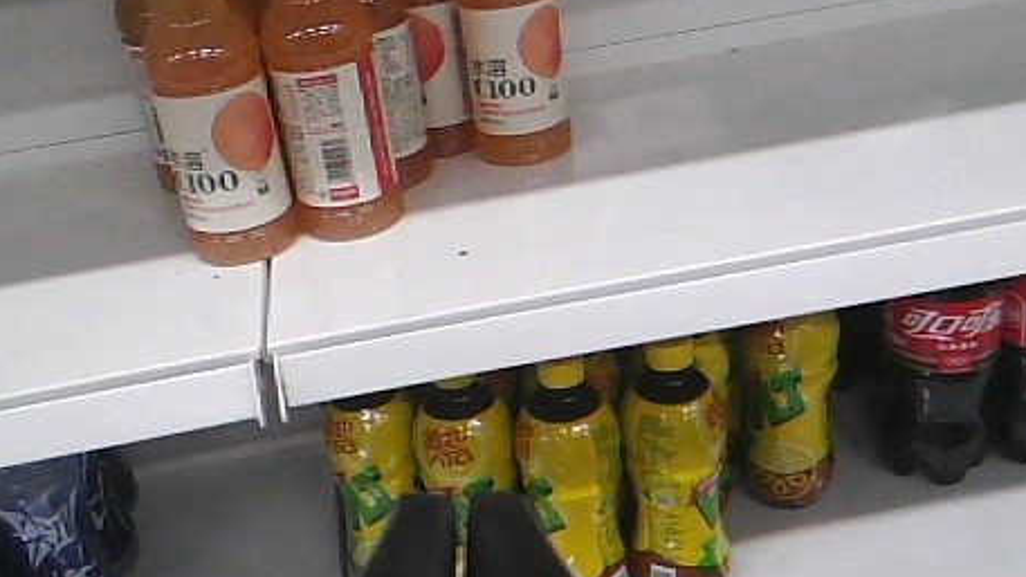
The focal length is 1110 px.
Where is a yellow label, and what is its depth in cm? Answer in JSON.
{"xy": [369, 443], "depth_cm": 73.8}
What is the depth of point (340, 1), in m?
0.61
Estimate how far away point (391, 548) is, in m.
0.10
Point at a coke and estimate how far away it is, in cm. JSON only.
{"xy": [944, 333], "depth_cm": 77.5}
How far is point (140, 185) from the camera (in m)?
0.78
